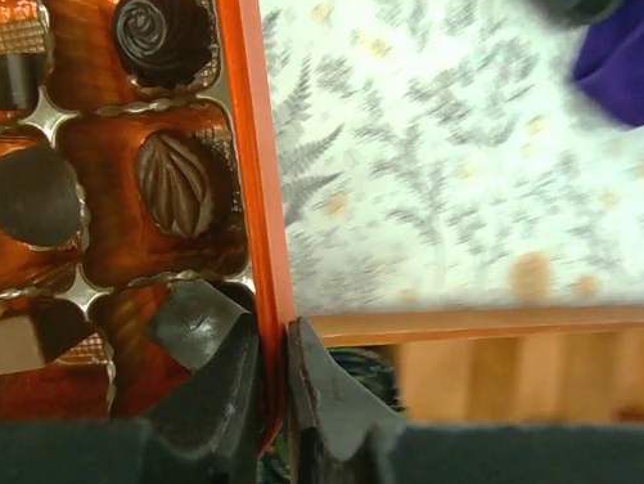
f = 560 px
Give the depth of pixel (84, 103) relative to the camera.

Around 15 centimetres.

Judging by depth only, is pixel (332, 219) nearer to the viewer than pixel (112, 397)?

Nope.

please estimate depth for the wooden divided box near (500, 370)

Around 39 centimetres.

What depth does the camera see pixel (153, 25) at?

Around 15 centimetres.

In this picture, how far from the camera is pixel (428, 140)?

Around 36 centimetres.

